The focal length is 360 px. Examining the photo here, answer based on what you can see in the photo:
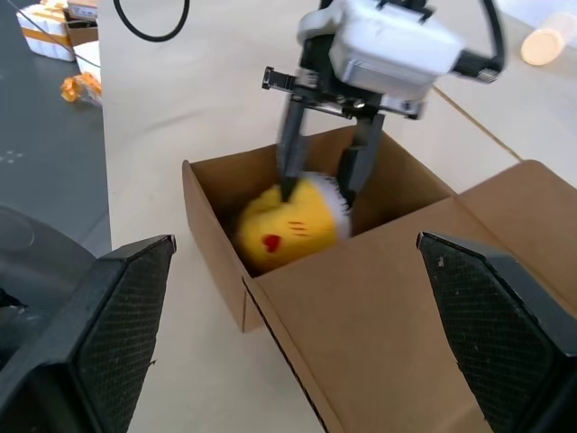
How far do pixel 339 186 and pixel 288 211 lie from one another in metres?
0.038

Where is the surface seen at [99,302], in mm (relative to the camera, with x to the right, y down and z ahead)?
(-32, 15, 62)

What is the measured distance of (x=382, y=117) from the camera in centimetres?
20.2

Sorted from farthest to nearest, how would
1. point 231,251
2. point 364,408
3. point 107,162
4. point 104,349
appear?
1. point 107,162
2. point 231,251
3. point 364,408
4. point 104,349

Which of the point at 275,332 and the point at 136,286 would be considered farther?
the point at 275,332

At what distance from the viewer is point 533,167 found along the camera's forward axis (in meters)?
0.217

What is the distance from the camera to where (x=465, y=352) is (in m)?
0.079

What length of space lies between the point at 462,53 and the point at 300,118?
0.302ft

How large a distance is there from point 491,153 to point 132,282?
0.404 meters

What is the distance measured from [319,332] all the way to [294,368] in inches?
0.71

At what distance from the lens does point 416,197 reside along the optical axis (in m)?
0.248

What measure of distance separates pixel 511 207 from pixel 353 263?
0.363 ft

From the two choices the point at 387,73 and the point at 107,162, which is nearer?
the point at 387,73

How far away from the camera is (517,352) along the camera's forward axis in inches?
2.45

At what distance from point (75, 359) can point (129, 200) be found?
23.7 centimetres

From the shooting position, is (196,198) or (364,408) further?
(196,198)

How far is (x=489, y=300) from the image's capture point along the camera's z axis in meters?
0.070

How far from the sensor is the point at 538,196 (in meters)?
0.207

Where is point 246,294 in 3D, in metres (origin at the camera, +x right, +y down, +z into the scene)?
(-0.018, 0.038, 0.174)

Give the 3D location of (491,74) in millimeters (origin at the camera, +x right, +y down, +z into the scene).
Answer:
(86, -59, 144)

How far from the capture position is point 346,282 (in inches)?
6.53

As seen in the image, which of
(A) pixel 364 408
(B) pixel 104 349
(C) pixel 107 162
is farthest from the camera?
(C) pixel 107 162

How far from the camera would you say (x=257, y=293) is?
16.0 centimetres
